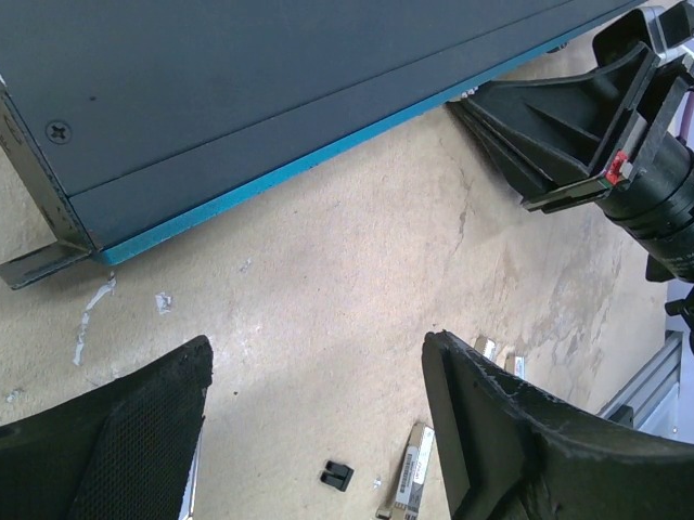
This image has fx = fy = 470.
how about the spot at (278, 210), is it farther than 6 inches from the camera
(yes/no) yes
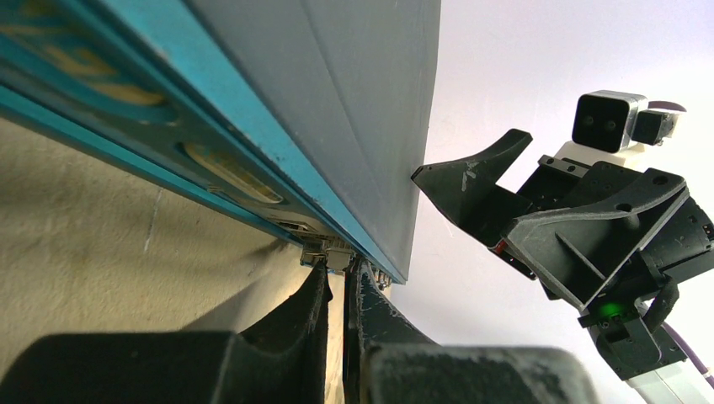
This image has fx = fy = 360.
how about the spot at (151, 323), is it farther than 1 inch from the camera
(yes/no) yes
